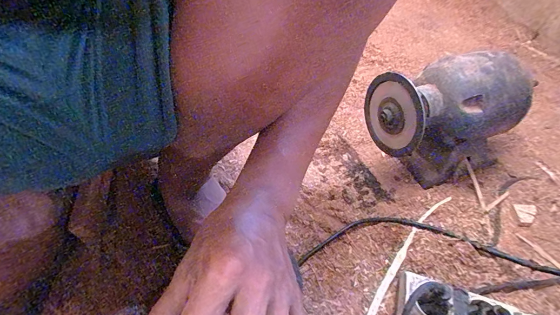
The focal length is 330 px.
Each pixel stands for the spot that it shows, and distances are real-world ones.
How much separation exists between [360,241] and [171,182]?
274 millimetres

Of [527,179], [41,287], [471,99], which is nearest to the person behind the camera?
[41,287]

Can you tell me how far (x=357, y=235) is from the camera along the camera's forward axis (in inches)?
18.90

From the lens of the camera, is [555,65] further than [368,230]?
Yes

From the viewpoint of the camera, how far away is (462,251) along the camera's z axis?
46.1cm

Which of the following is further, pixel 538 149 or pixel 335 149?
pixel 538 149

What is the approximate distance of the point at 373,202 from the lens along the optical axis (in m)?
0.53

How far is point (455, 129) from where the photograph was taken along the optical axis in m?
0.50

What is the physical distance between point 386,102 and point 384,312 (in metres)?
0.28

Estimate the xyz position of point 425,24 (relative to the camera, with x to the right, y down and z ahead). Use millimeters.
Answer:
(524, -481, 1190)

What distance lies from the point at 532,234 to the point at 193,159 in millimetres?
531

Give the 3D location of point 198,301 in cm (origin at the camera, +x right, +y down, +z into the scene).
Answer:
(-4.7, 8.3, 19.0)

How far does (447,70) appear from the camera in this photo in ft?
1.62

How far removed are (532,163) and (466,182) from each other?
7.55 inches

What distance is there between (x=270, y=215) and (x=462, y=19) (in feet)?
4.50

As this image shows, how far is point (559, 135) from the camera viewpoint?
77.6cm

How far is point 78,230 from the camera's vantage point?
390 millimetres

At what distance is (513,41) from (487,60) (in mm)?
946

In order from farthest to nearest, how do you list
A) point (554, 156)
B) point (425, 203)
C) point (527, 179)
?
1. point (554, 156)
2. point (527, 179)
3. point (425, 203)

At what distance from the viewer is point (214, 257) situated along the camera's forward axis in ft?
0.66

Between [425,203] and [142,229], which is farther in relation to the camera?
[425,203]

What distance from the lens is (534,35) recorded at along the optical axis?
1076 mm

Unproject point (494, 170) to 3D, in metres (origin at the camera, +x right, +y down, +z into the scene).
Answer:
(0.399, 0.024, 0.613)
